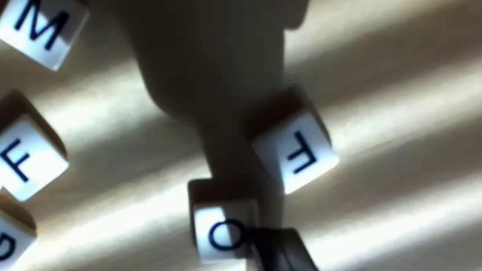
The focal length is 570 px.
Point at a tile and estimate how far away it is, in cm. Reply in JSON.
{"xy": [40, 22], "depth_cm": 14.4}
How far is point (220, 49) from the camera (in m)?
0.153
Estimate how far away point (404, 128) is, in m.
0.163
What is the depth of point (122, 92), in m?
0.156
